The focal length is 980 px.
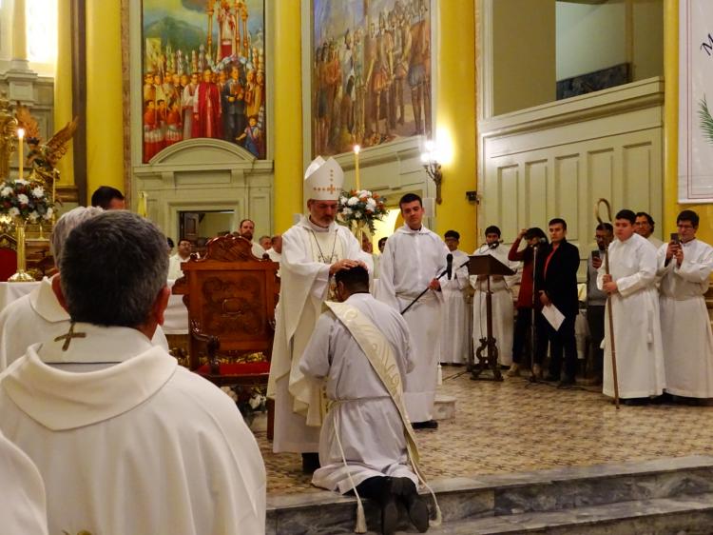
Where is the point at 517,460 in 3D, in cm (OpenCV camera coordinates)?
(99, 118, 598)

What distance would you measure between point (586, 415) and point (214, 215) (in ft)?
45.4

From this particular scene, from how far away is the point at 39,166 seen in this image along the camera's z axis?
34.3 ft

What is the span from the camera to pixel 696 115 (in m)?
8.91

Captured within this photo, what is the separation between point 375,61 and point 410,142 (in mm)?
2005

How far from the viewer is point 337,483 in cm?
506

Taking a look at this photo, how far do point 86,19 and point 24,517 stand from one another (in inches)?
663

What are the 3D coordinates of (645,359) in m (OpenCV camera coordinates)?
(2.52, 0.80, 8.52)

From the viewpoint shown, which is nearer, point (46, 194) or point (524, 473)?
point (524, 473)

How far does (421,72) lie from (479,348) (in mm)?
4941

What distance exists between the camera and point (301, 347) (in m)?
5.84

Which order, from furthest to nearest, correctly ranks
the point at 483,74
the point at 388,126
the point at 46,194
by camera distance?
the point at 388,126 > the point at 483,74 > the point at 46,194

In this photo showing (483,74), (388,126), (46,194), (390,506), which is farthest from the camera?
(388,126)

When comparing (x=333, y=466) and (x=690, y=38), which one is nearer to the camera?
(x=333, y=466)

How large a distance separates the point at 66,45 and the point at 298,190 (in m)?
4.68

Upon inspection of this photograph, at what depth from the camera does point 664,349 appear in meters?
8.74

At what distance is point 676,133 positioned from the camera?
9.08 metres

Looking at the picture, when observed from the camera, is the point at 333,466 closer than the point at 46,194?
Yes

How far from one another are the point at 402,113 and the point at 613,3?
3914 mm

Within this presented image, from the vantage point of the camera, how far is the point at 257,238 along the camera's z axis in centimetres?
1756

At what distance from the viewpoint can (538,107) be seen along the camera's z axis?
12078 millimetres

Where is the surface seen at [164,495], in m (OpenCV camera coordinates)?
(-0.33, 0.40, 1.70)

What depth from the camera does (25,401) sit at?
1700mm
